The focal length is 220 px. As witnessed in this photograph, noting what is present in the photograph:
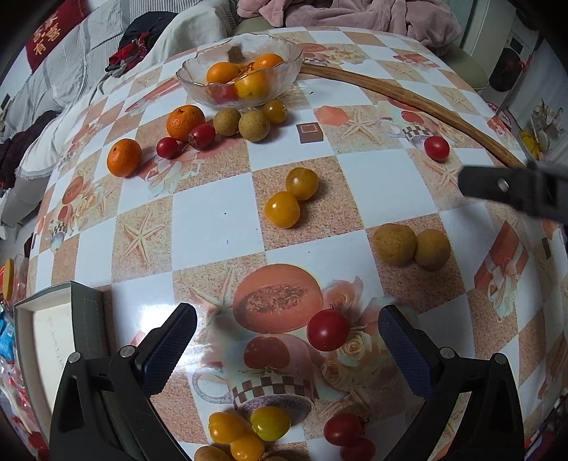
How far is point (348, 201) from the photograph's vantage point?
14.3 centimetres

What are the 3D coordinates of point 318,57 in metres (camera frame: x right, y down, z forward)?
(0.045, -0.255, 0.220)

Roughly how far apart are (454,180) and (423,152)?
0.125ft

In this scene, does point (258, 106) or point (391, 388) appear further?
point (258, 106)

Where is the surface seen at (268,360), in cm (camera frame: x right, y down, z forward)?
(-1.0, 6.8, 11.4)

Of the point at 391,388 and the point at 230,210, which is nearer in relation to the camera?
the point at 391,388

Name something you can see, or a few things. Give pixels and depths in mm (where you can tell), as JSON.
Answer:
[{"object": "red cherry tomato", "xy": [328, 329], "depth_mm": 99}, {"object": "glass bowl", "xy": [281, 84]}]

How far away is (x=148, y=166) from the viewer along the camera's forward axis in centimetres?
17.1

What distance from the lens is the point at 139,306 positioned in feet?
0.42

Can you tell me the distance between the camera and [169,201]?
154 millimetres

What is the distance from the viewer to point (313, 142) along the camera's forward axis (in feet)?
0.54

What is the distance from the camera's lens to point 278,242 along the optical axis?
0.14 meters

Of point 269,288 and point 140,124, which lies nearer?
point 269,288

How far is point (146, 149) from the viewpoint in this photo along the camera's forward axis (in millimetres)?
180

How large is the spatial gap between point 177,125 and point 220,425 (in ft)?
0.73

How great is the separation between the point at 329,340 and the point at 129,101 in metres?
0.41

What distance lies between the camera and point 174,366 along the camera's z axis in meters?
0.08

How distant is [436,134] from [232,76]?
0.22 m
